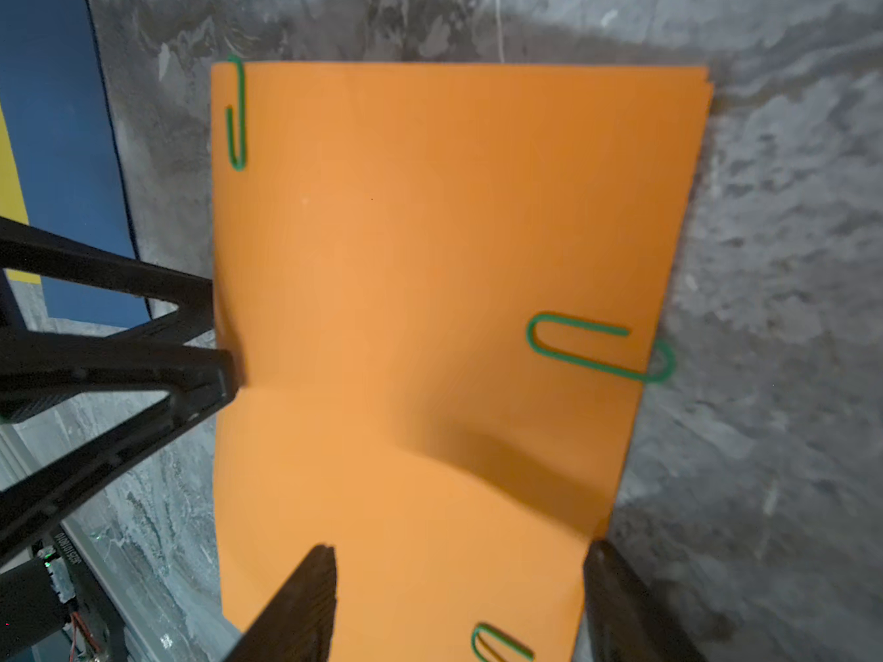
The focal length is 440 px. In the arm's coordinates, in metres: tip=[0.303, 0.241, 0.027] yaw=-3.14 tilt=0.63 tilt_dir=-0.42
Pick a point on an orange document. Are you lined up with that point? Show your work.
Orange document: pixel (439, 202)
Going straight down, the gripper lands at: (498, 533)
Gap right in the image ≈ -0.015 m
Gap up in the image ≈ 0.073 m
Image right, in the arm's axes = (cos(yaw), sin(yaw)) = (cos(-3.14), sin(-3.14)) = (-1.000, -0.002)
Image up, in the arm's axes = (-sin(yaw), cos(yaw)) = (0.002, -1.000)
Move = gap right × image right + gap up × image up = -0.015 × (-1.000, -0.002) + 0.073 × (0.002, -1.000) = (0.015, -0.073) m
Goal = tip + move = (0.303, 0.241) + (0.015, -0.073) = (0.318, 0.168) m
Distance to move = √(0.015² + (-0.073)²) = 0.075 m
Lined up (within 0.02 m)? 0.075 ≥ 0.02, so no
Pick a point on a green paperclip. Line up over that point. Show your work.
Green paperclip: pixel (544, 317)
Going straight down, the gripper lands at: (498, 533)
Gap right in the image ≈ 0.010 m
Gap up in the image ≈ 0.052 m
Image right, in the arm's axes = (cos(yaw), sin(yaw)) = (cos(-3.14), sin(-3.14)) = (-1.000, -0.002)
Image up, in the arm's axes = (-sin(yaw), cos(yaw)) = (0.002, -1.000)
Move = gap right × image right + gap up × image up = 0.010 × (-1.000, -0.002) + 0.052 × (0.002, -1.000) = (-0.010, -0.052) m
Goal = tip + move = (0.303, 0.241) + (-0.010, -0.052) = (0.293, 0.189) m
Distance to move = √((-0.010)² + (-0.052)²) = 0.053 m
Lined up before moving (within 0.02 m)? 0.053 ≥ 0.02, so no
